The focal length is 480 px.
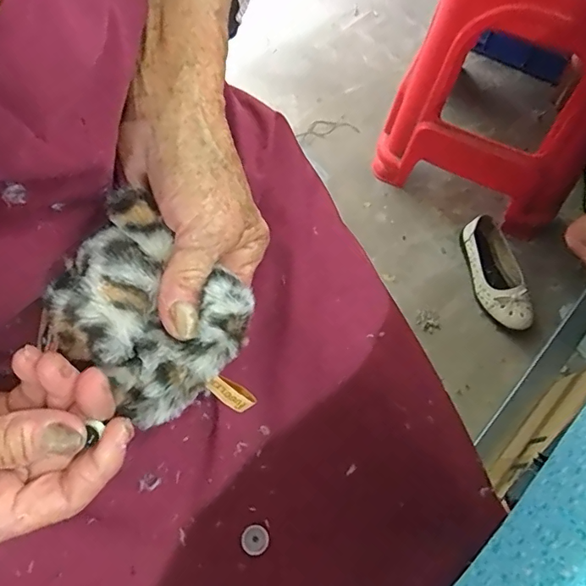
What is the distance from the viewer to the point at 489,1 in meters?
0.692

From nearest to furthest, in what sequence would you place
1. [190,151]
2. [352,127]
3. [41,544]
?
[190,151] < [41,544] < [352,127]

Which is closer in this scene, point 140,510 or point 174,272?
point 174,272

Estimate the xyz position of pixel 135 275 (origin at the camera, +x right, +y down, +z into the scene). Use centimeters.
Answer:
(-7.5, -0.8, 23.2)

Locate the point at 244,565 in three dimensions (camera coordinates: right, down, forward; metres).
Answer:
(-0.030, 0.168, 0.298)

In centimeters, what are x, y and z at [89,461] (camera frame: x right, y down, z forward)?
(-9.1, 7.5, 21.6)

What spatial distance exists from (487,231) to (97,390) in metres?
0.914

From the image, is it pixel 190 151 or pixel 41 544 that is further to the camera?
pixel 41 544

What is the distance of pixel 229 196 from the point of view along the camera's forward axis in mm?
229

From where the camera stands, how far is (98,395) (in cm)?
22.0

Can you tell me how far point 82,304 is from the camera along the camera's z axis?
0.231 metres

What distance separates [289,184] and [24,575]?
0.916 feet

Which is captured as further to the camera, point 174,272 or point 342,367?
point 342,367

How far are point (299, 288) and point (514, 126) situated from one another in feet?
3.589

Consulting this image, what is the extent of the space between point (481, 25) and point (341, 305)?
634 millimetres

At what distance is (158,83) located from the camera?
0.226 metres

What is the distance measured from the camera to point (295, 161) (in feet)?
1.150

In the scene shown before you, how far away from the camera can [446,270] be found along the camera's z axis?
1.018 meters

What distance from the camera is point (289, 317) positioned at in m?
0.318

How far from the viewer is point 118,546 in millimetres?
274

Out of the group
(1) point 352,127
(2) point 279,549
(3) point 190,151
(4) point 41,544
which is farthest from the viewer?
(1) point 352,127

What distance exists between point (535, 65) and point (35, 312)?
1.196 m

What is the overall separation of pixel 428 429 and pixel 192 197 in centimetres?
20.7
